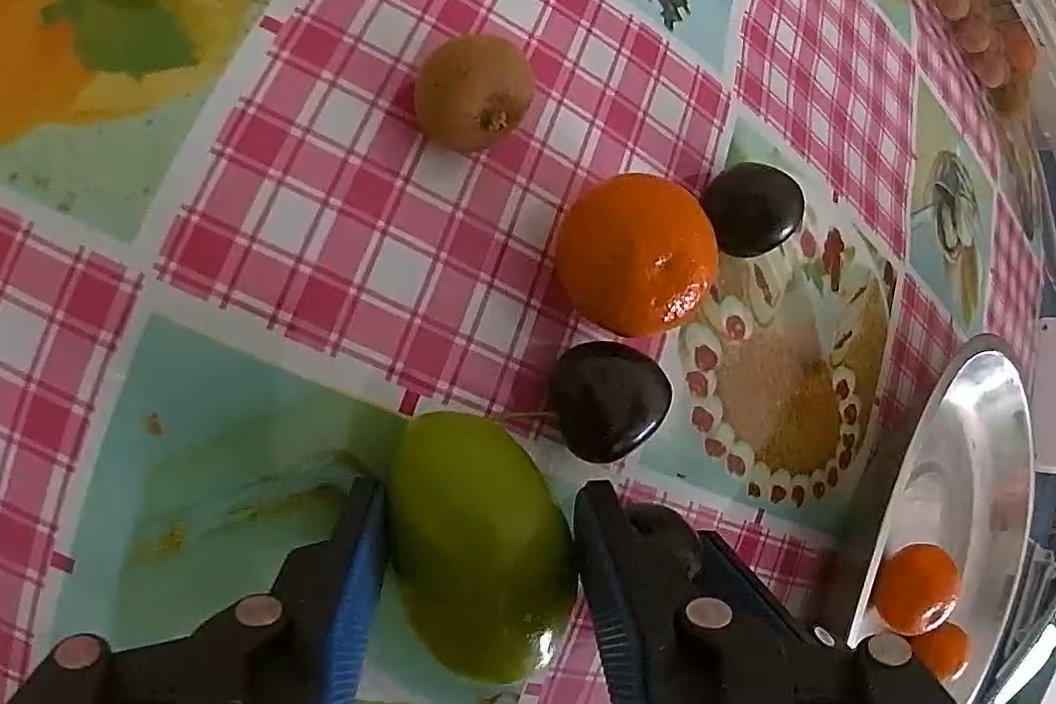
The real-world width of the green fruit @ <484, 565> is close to 1.3 inches.
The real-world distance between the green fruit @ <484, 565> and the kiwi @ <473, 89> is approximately 3.5 inches.
